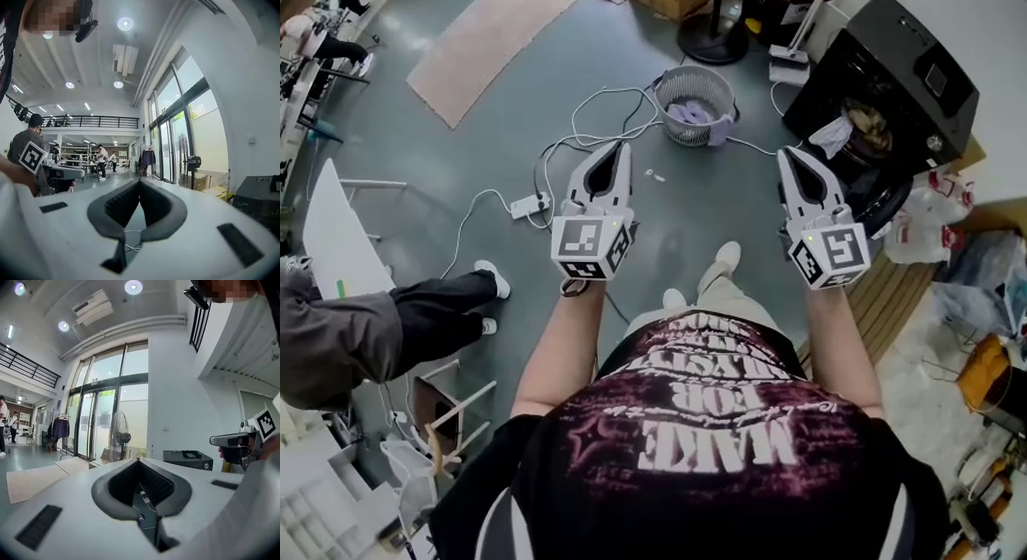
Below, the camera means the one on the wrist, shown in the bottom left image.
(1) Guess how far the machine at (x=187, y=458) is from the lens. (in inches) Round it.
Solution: 34 inches.
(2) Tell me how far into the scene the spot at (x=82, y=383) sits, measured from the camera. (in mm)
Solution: 2698 millimetres.
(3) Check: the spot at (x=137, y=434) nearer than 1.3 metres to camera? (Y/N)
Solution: N.
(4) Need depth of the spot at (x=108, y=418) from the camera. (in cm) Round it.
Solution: 226 centimetres.
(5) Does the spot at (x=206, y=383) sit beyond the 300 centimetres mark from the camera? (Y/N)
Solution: N.
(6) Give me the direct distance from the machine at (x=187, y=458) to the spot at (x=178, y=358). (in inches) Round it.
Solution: 87 inches.
